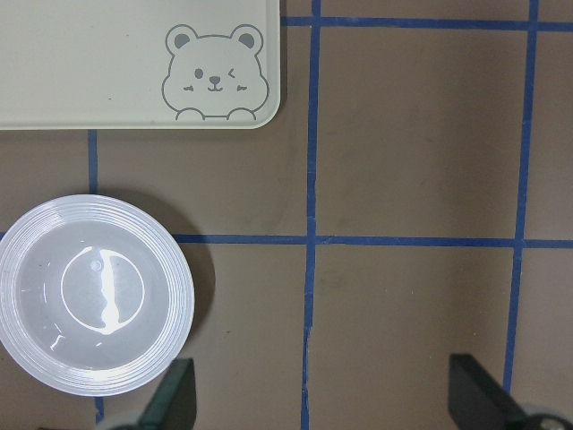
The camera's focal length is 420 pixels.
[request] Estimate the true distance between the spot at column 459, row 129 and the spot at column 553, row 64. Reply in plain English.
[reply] Around 12.3 centimeters, point to point.
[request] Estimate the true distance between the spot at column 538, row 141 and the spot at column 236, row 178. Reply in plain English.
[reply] Around 34.0 centimeters, point to point.
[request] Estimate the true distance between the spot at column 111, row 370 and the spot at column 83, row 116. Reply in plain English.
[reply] Around 28.5 centimeters, point to point.
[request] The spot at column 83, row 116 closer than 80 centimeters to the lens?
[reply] yes
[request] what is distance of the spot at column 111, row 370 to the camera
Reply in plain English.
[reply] Maybe 47.1 centimeters.
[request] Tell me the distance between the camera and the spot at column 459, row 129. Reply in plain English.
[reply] 46.3 centimeters or so.
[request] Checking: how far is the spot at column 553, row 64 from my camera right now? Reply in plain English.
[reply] It's roughly 45.5 centimeters from the lens.
